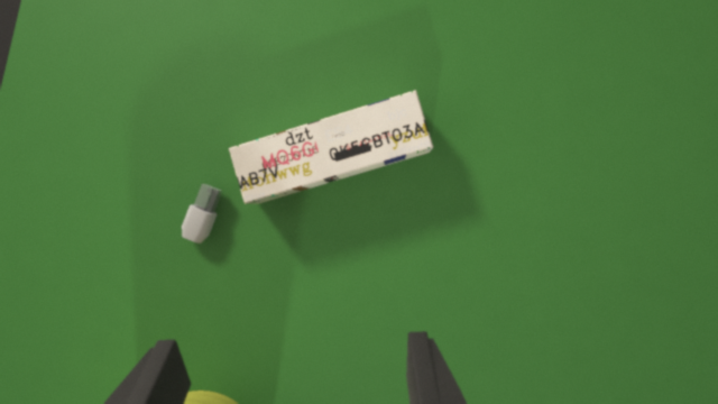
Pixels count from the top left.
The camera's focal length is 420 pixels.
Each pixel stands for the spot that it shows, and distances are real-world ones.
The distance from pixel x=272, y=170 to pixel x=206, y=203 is 0.052 meters.
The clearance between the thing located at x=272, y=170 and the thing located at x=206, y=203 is 0.019 meters.
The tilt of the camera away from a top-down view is 4°.
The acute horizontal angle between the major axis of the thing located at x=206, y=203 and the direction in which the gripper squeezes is 66°.
